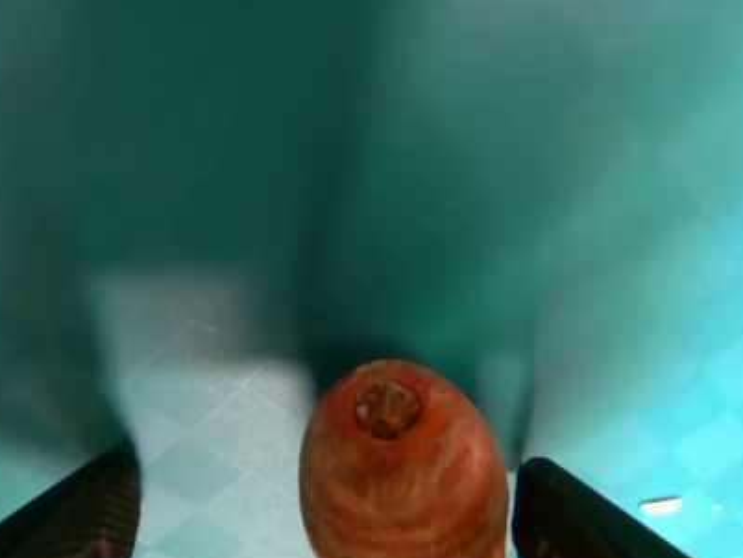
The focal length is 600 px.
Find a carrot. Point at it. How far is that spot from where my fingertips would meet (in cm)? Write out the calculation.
Where the fingertips would meet: pixel (322, 482), depth ~ 9.5 cm
Carrot: pixel (403, 479), depth ~ 7.2 cm
Ahead = object depth - fingertip depth = 7.2 - 9.5 = -2.3 cm
Right of the fingertips ~ 1.0 cm
Down from the fingertips ~ -0.9 cm
Total distance = sqrt(ahead**2 + right**2 + down**2) = sqrt((-2.3)**2 + 1.0**2 + (-0.9)**2) = 2.7 cm
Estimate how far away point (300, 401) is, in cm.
9.2
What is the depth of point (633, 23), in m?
0.069
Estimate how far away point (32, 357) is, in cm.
8.5
